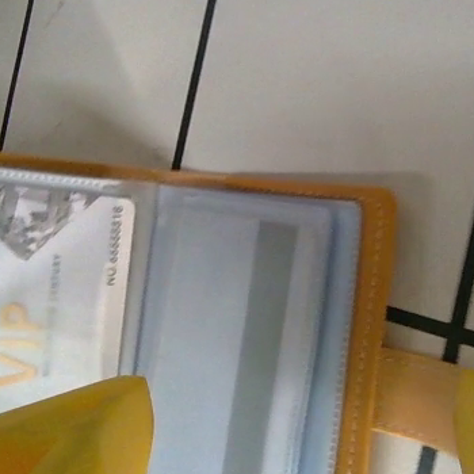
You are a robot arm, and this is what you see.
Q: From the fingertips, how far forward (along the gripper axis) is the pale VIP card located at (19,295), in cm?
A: Approximately 6.9 cm.
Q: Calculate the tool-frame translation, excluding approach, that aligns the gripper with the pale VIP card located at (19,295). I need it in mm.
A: Go 87 mm to the left and 28 mm down.
